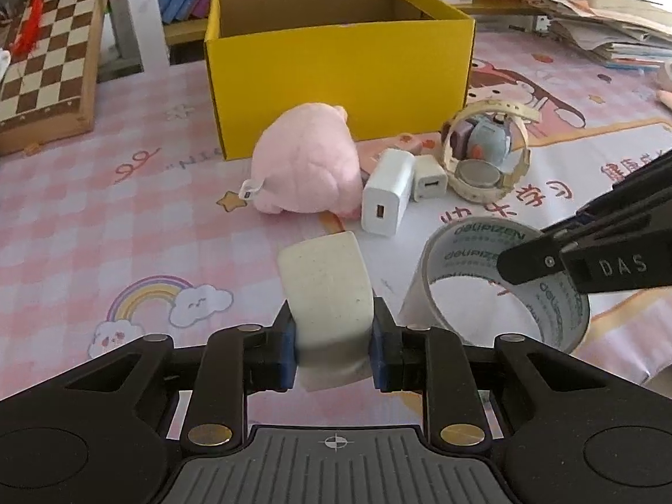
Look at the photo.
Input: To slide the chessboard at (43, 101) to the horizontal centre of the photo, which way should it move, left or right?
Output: right
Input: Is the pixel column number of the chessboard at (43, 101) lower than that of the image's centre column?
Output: yes
